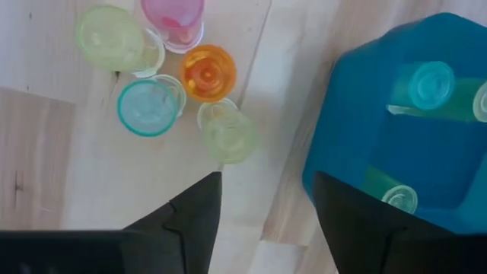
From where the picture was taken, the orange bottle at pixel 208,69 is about 9.5 cm away.
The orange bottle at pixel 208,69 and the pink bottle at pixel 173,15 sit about 2.2 cm from each other.
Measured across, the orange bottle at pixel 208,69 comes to 2.1 cm.
